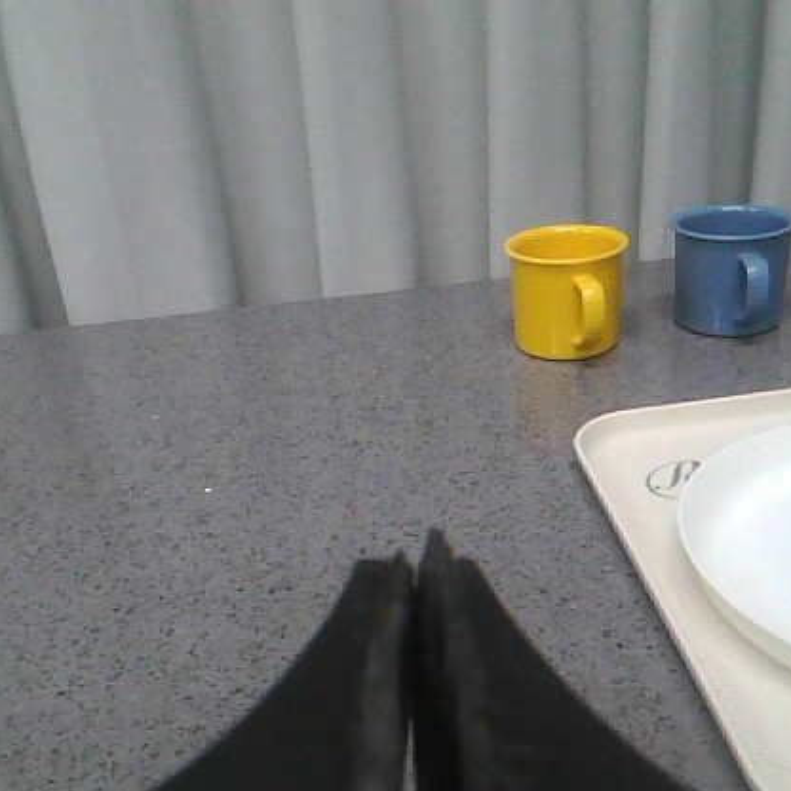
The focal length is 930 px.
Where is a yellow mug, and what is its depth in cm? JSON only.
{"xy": [567, 267], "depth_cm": 54.9}
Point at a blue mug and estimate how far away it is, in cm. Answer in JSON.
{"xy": [733, 248], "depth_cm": 56.4}
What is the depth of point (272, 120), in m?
0.683
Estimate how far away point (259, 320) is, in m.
0.702
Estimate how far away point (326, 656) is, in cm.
8.9
